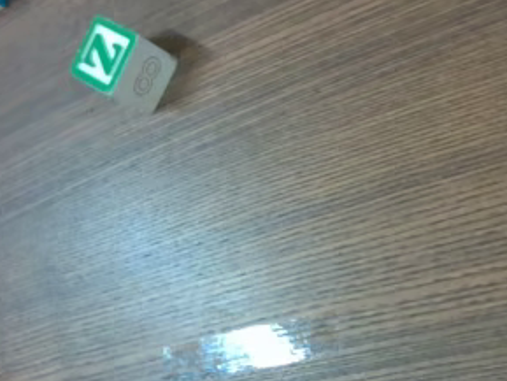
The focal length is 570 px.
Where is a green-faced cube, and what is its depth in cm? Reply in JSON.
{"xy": [121, 64], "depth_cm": 25.7}
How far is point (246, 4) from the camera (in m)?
0.270
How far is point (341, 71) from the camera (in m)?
0.249
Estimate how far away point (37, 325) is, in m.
0.296
